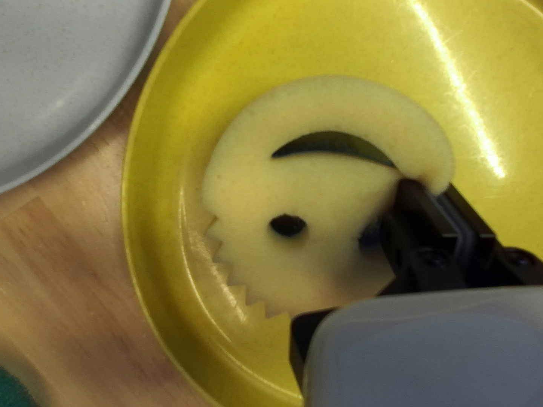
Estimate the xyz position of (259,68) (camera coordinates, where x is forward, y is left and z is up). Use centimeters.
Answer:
(17.8, 0.5, 6.0)

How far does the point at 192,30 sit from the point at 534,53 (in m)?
0.156

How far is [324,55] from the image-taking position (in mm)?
180

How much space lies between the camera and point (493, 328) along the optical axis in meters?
0.071

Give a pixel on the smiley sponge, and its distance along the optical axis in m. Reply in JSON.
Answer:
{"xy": [322, 181], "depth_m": 0.148}

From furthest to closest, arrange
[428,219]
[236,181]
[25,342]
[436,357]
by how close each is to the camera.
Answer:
1. [25,342]
2. [236,181]
3. [428,219]
4. [436,357]

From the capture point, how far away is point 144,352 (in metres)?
0.203

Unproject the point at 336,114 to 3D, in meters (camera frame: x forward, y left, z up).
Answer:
(0.137, -0.022, 0.030)

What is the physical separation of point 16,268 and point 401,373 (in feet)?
0.620

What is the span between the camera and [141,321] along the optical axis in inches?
7.87

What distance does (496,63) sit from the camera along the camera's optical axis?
0.618 ft

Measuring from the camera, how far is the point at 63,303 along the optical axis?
0.636ft

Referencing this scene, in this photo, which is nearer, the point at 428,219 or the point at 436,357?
the point at 436,357

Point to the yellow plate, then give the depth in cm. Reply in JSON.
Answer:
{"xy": [534, 90], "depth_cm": 19.3}

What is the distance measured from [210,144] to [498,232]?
15.1 centimetres

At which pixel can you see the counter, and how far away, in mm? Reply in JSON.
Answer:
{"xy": [43, 263], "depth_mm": 189}

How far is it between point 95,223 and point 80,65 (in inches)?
2.79

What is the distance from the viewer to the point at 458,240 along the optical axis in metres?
0.116

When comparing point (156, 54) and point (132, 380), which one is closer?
point (156, 54)

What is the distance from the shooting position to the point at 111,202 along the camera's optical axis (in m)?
0.186
